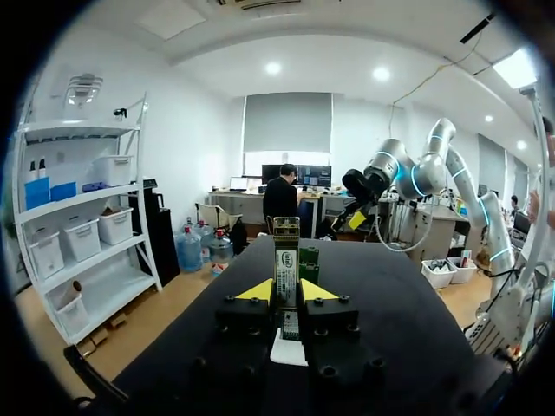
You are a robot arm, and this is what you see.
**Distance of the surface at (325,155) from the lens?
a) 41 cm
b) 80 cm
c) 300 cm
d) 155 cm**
c) 300 cm

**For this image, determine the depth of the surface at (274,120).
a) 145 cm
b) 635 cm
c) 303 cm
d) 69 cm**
c) 303 cm

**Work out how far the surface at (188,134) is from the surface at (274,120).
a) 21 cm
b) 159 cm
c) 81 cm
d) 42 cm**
b) 159 cm

